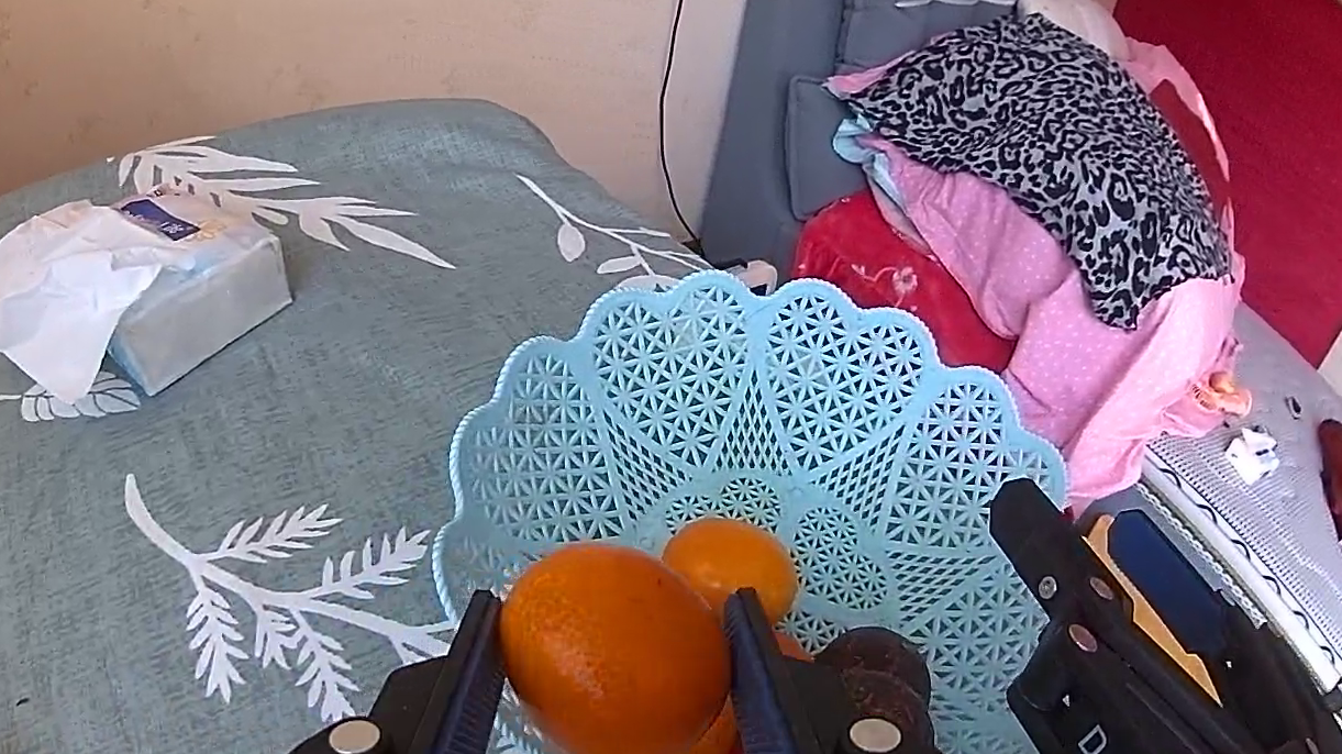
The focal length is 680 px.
The orange at (618, 660): how wide (cm)? Use a full sentence. -> The orange at (618, 660) measures 4.0 centimetres across.
Estimate how far from the lens the orange at (618, 660) is. I need it in cm. Use a full sentence. -> From where the picture was taken, the orange at (618, 660) is about 9.9 centimetres away.
What's the distance to the blue basket from the camera position (cm)? Use a full sentence. -> From the lens, the blue basket is about 27.1 centimetres away.
